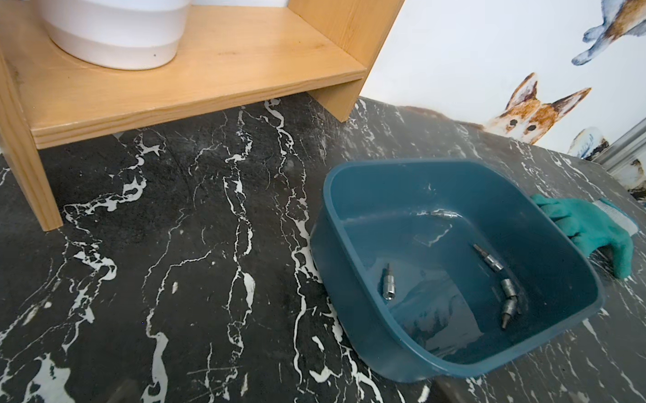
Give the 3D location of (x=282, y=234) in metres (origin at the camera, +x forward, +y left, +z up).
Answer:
(0.270, 0.037, -0.028)

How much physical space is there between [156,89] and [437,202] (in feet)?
0.997

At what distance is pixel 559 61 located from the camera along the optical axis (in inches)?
22.65

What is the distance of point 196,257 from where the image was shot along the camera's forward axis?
8.78 inches

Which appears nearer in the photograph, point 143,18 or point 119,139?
point 143,18

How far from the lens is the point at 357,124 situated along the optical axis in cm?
45.0

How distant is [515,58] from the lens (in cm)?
55.7

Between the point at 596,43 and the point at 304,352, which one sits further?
the point at 596,43

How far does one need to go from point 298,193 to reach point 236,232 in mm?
84

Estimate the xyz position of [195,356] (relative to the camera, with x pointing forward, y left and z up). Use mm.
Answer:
(180, 81, -92)

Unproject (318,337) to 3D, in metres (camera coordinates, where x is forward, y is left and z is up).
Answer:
(0.222, 0.004, -0.095)

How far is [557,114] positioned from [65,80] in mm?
771

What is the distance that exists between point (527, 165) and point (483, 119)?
11.3 cm

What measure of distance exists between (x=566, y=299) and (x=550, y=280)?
24 millimetres

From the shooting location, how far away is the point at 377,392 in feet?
0.699

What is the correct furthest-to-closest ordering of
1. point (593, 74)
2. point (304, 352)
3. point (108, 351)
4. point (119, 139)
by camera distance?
point (593, 74), point (119, 139), point (304, 352), point (108, 351)

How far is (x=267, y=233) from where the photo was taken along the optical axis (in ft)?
0.868

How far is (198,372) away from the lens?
17.5cm

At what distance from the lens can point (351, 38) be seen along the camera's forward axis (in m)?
0.394

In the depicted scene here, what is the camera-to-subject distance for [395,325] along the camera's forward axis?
175mm

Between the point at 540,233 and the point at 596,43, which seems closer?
the point at 540,233

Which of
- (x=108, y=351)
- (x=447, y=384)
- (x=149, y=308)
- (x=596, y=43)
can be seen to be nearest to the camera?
(x=447, y=384)

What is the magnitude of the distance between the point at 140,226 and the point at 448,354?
10.28 inches
